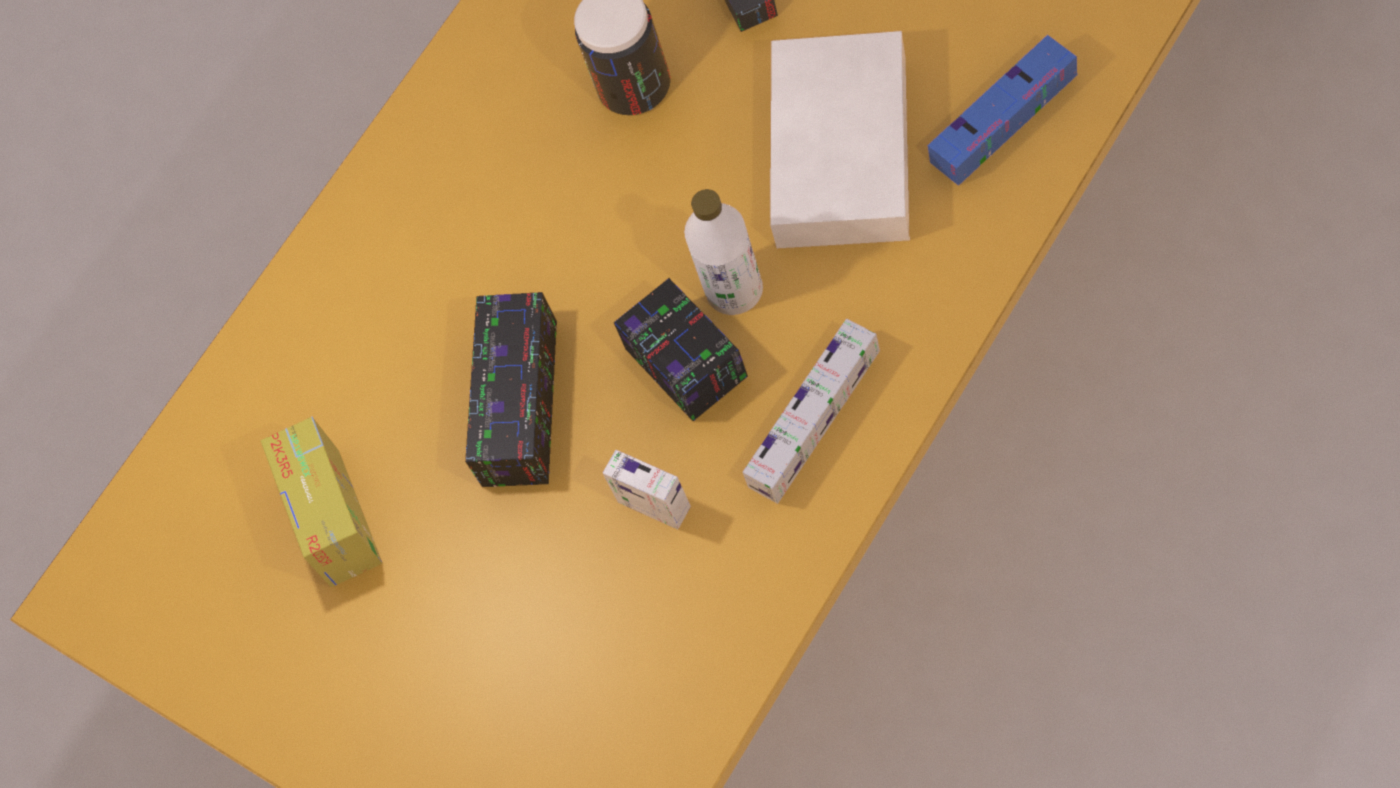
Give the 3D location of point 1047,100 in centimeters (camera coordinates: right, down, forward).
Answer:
(38.3, -32.4, 247.4)

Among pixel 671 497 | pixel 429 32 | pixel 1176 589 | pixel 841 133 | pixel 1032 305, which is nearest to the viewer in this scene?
pixel 671 497

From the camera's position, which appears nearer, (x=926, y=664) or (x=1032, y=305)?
(x=926, y=664)

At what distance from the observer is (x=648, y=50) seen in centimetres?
246.9

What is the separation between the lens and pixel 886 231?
241.8 cm

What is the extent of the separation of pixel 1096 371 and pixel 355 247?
1.039 m

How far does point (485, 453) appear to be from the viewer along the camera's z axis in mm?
2332

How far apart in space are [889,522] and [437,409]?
30.05 inches

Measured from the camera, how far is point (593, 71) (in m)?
2.493

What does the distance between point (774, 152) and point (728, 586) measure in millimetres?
485

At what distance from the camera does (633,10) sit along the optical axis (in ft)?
8.028

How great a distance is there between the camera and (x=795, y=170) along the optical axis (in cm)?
243.2

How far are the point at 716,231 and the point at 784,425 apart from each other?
0.698ft

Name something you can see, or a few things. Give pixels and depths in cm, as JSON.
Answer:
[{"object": "box", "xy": [511, 390], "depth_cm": 235.8}, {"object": "bottle", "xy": [722, 254], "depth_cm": 231.1}]

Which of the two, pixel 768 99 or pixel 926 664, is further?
pixel 926 664

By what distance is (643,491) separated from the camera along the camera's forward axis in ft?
7.461

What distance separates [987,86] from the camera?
2500mm

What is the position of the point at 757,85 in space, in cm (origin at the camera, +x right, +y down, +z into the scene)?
(6.5, -35.1, 255.0)
